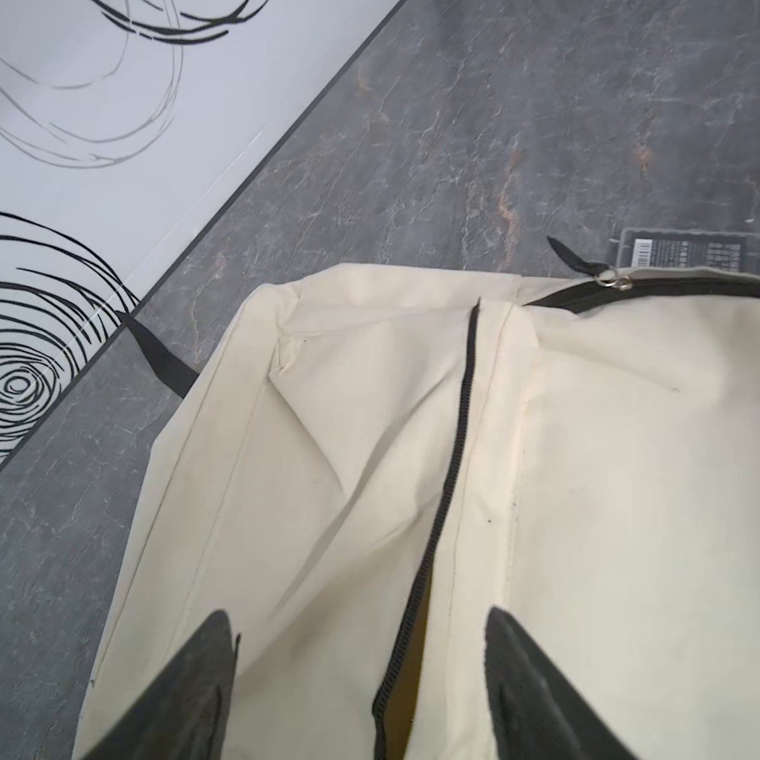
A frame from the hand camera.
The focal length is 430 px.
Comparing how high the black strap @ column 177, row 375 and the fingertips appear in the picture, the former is higher.
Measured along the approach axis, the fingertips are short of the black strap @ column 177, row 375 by 12 in.
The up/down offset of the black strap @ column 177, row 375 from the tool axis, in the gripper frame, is 3 in down.
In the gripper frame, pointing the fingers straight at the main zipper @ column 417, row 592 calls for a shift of 1 in right and 3 in down.
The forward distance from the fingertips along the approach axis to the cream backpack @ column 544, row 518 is 4 in.
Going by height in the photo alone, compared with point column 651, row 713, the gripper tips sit higher.
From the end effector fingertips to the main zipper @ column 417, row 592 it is 4 in.
